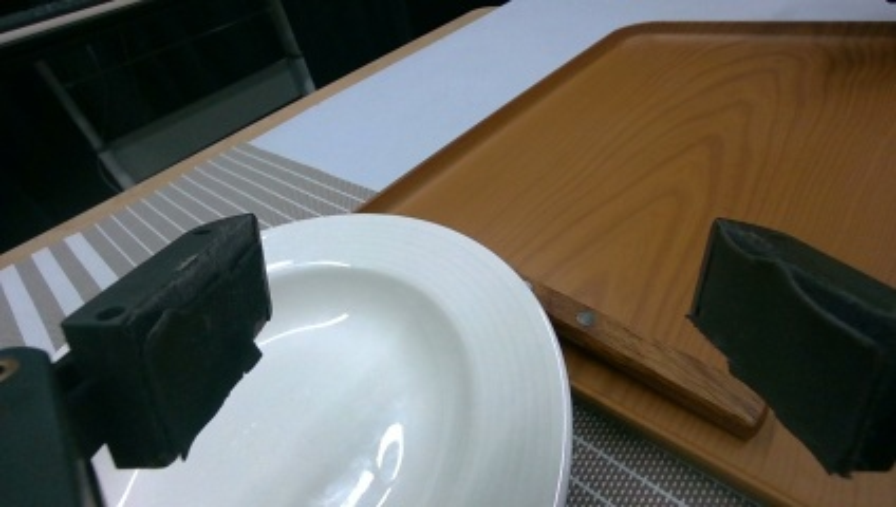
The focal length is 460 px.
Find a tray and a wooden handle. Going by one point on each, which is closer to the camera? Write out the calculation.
Tray: pixel (706, 121), depth: about 28.8 cm
Wooden handle: pixel (700, 387), depth: about 14.5 cm
Comparison: 14.5 < 28.8
Closer: wooden handle
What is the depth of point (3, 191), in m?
1.289
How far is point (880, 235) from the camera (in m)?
0.191
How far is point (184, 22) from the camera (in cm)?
155.6
